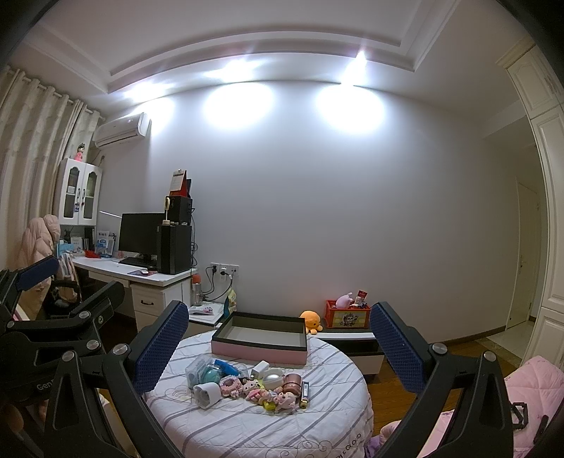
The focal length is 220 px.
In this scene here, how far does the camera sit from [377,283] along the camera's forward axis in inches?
65.19

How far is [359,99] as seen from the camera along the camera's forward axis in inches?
64.10

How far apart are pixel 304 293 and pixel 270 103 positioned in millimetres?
1697

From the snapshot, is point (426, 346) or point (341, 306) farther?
point (341, 306)

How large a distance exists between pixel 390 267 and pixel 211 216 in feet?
5.108

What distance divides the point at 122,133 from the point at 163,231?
1.418m

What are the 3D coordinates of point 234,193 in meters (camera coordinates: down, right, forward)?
(-0.394, -0.354, 1.729)

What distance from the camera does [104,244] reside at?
5.906 feet

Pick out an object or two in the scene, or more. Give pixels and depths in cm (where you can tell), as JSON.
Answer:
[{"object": "white charger block", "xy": [260, 369], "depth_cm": 46.6}, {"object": "white plug adapter", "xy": [208, 394], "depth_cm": 34.0}, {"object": "clear plastic case", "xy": [196, 370]}, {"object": "pink pig toy", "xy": [287, 400], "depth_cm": 35.8}, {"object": "slim black-and-gold case", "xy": [305, 392], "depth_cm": 39.6}, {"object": "pink box", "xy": [261, 349], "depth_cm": 55.2}]

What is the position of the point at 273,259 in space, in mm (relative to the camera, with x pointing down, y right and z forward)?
(142, -35, 1714)

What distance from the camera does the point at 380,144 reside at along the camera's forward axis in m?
1.629

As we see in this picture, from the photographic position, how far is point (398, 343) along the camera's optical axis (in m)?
0.080

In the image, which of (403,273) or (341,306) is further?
(403,273)

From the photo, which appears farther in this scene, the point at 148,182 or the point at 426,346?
the point at 148,182

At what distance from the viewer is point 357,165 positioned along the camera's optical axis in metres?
1.651

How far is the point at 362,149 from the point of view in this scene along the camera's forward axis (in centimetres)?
164.4

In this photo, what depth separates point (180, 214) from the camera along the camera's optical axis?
4.931ft

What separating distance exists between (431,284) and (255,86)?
98.84 inches
